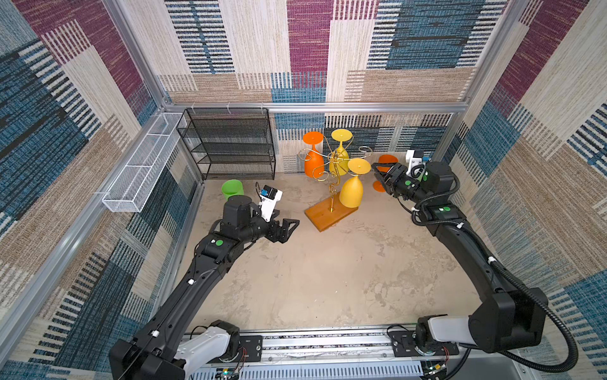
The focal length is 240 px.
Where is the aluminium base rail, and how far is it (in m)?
(357, 355), 0.739 m
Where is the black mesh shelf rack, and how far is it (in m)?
(226, 143), 1.130 m
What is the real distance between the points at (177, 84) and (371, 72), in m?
0.726
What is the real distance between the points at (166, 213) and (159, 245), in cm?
13.2
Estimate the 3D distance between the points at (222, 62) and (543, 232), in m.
1.136
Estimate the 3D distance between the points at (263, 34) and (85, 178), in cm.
66.6
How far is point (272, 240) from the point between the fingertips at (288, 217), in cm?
11.2
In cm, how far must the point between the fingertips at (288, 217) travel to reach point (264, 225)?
11.8
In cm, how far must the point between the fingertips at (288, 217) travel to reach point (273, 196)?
12.5
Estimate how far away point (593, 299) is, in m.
0.564
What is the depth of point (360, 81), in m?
0.919
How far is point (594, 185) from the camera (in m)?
0.555
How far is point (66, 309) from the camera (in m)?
0.559
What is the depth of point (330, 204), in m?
1.055
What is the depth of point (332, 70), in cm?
88.3
